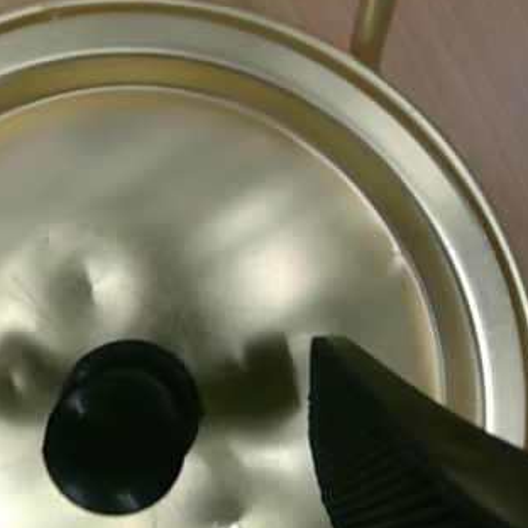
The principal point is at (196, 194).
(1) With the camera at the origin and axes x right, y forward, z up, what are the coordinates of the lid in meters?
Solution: (-0.010, 0.151, 0.006)
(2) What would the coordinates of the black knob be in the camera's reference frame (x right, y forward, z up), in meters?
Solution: (-0.012, 0.106, -0.038)
